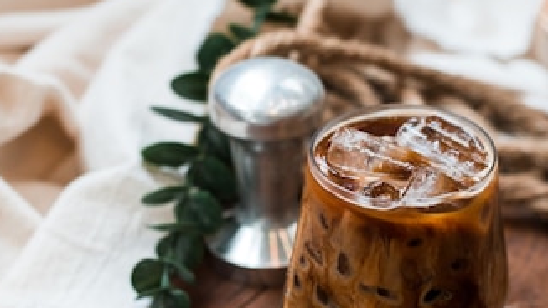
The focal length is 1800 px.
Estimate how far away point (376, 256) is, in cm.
70.0
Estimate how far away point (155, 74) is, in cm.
87.2
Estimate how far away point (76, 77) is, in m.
0.887
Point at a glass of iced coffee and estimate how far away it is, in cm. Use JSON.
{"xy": [399, 250], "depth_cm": 69.6}
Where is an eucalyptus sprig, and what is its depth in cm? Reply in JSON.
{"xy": [198, 179], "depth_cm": 82.0}
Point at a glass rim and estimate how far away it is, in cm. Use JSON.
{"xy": [404, 111], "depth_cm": 74.1}
